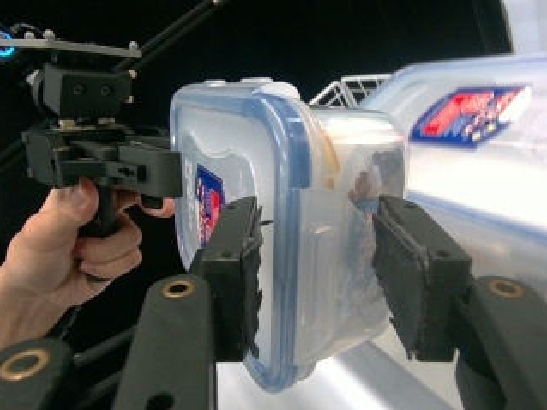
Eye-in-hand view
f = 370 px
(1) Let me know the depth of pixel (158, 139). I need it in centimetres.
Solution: 24.5 centimetres.
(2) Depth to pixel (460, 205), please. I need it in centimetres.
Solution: Looks like 15.2 centimetres.
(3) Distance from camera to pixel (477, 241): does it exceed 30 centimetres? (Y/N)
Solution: N
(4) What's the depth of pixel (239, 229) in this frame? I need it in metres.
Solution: It's roughly 0.086 metres from the lens.
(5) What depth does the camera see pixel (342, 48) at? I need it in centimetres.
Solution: 134.0 centimetres or so.
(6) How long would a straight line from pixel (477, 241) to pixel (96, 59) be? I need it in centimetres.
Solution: It comes to 24.3 centimetres.
